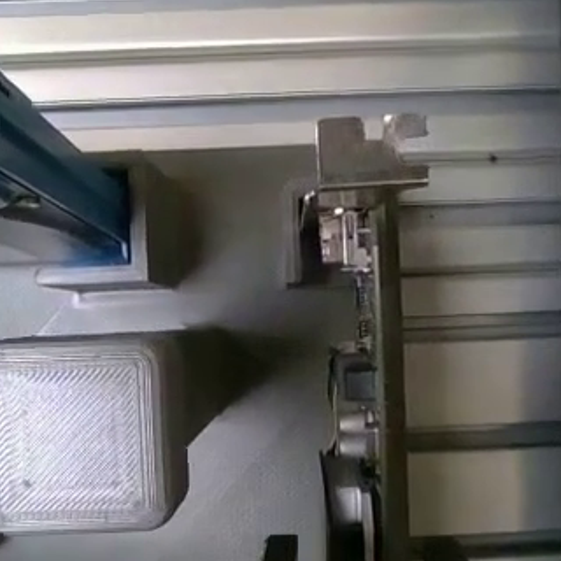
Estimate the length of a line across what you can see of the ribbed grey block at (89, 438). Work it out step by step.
Real size ≈ 2.8 cm
Edge pixels: (85, 336), (93, 532)
Size in pixels = √((93 − 85)² + (532 − 336)²) = 196 px
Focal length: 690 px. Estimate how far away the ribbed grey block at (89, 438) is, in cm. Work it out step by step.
Depth = focal length × real size ÷ size in pixels = 690 × 2.8 ÷ 196 = 9.9 cm
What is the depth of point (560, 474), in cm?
24.5
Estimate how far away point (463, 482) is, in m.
0.245
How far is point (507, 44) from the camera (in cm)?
24.0
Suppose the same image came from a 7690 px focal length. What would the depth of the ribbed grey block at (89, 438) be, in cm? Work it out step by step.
Depth = focal length × real size ÷ size in pixels = 7690 × 2.8 ÷ 196 = 109.9 cm
